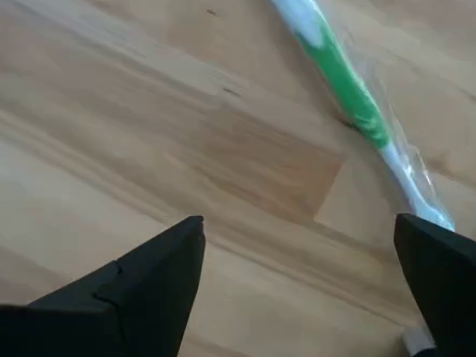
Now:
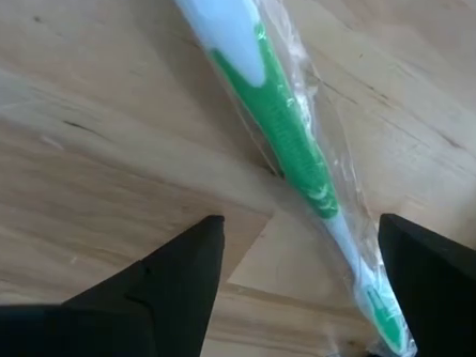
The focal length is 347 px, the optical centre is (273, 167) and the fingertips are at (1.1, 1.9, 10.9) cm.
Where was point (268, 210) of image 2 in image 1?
[343, 154]
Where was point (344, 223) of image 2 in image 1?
[396, 152]
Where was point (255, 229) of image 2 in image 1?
[334, 170]
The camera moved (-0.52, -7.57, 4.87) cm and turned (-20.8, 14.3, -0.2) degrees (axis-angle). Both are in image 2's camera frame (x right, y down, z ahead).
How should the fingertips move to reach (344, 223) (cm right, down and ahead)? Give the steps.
In image 1: (396, 152)
Lens distortion: small
Without the rotation = (396, 152) rotated by (20.8, -14.3, 0.2) degrees = (310, 22)
Parallax in y = 22 - 223 = -201 px
Pixels from centre = 22 - 167 = -145 px
Depth = (focal length × move down - pixels from centre × move ahead) / parallax = (347 × (-7.57) - (-145) × 4.87) / (-201) = (-2626.79 - (-706.15)) / (-201) = -1920.64 / (-201) = 9.6 cm
Right of the camera = (x - centre x) × depth / focal length = (344 - 273) × 9.6 / 347 = 2.0 cm
Down from the camera = (y - centre y) × depth / focal length = (223 - 167) × 9.6 / 347 = 1.5 cm
From the fingertips = (right, down, depth) - fingertips = (2.0, 1.5, 9.6) - (1.1, 1.9, 10.9) = (0.9, -0.4, -1.3) cm
If I closed now, would that point be between the fingertips? yes
